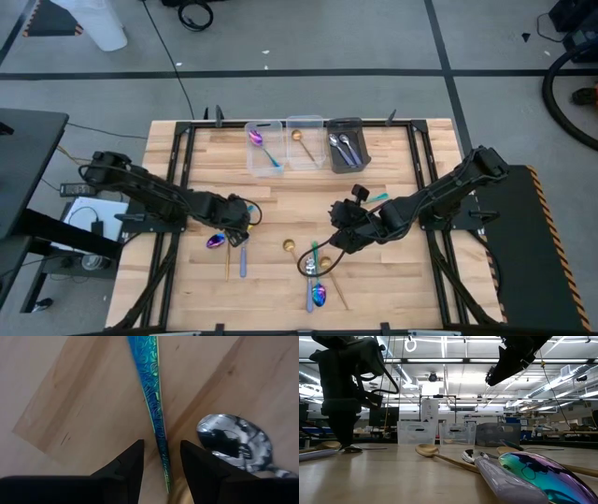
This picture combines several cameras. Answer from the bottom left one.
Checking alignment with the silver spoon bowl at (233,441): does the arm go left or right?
Right
